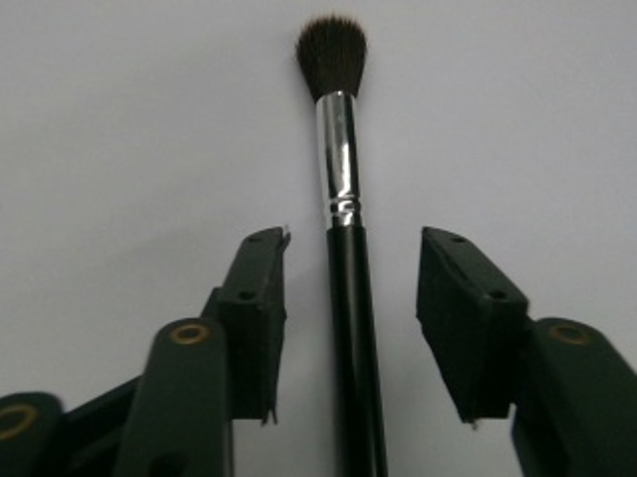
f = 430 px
Query: what is distance of the silver ferrule to the camera
Result: 13.5 cm
Query: how wide would u say the silver ferrule is
Result: 1.1 cm
Query: How far does the brush at column 331, row 46 sit from the silver ferrule at column 337, row 104?
Result: 2.8 cm
Query: How far does the brush lie from the point of view of this shot?
Result: 14.8 cm
